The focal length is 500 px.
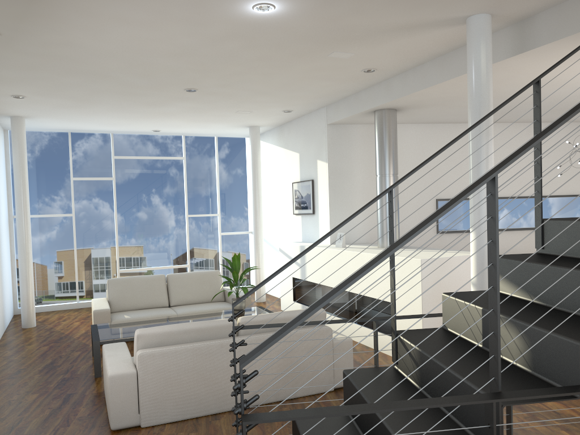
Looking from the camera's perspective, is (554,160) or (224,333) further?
(554,160)

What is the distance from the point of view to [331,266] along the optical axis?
5068mm

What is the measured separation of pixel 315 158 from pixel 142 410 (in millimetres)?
3749

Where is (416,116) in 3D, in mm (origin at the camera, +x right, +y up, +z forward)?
(1345, 1214, 5334)

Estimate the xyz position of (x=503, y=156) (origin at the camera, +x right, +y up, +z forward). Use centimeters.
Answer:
(253, 88, 597)

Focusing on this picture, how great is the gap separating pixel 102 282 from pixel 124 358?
4.20 m

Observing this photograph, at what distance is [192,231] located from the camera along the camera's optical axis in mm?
7559

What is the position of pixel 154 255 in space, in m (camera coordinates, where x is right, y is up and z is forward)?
(-1.97, -0.36, 7.34)

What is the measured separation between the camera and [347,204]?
5728 millimetres

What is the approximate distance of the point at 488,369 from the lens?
1755mm

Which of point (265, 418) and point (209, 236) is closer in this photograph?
point (265, 418)

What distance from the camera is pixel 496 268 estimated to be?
1.43m

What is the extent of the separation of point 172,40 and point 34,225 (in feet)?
14.5

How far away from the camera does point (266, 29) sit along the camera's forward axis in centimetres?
321

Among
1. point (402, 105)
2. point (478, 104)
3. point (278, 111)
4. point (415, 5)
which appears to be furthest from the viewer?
point (278, 111)

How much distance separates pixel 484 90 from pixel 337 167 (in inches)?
106

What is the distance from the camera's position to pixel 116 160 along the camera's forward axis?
7092 millimetres

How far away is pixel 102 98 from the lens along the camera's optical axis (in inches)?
195

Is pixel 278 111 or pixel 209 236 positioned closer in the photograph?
pixel 278 111

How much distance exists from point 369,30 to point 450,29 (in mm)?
541

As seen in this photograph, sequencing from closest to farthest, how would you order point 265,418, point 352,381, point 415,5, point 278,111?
point 265,418, point 352,381, point 415,5, point 278,111

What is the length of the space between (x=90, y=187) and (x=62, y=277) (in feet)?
4.25

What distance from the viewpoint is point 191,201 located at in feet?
24.7
